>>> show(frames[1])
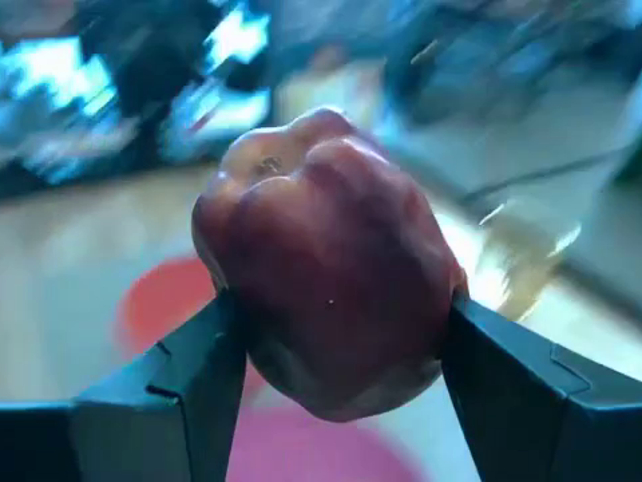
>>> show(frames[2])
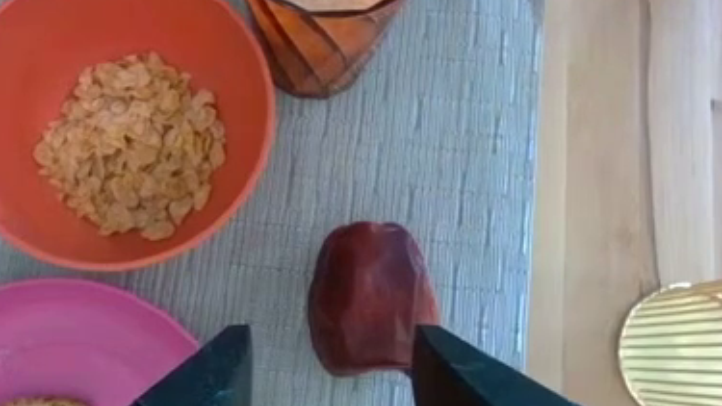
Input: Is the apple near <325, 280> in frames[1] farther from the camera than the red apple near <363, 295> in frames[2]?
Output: Nope
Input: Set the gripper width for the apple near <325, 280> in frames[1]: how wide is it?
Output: Around 4.6 cm
